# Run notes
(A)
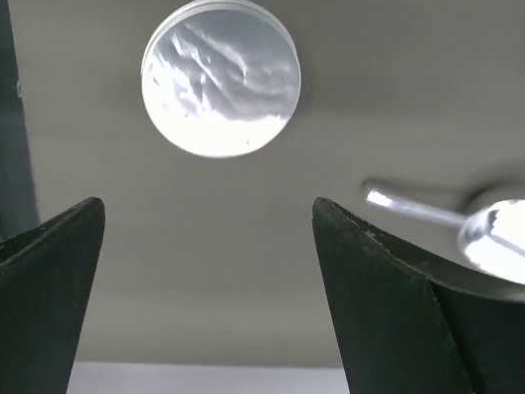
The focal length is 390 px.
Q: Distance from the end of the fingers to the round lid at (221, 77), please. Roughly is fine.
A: 0.09 m.
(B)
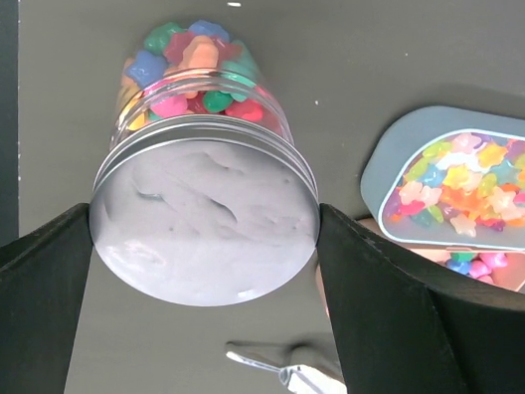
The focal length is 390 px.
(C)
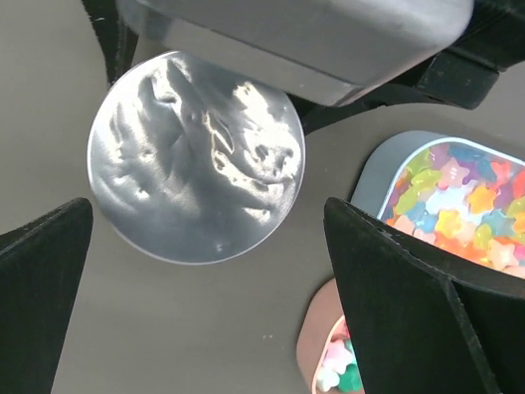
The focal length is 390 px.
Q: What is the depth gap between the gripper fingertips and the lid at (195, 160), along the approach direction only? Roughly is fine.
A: 0.01 m.
